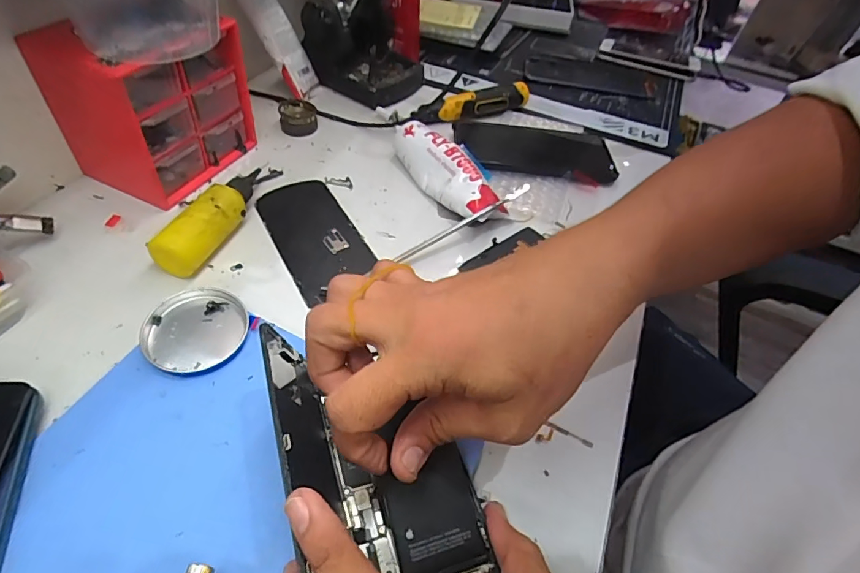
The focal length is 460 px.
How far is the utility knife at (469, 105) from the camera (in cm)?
52.1
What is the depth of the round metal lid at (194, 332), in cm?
30.9
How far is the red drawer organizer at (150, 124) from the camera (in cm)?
40.2
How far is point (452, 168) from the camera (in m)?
0.412
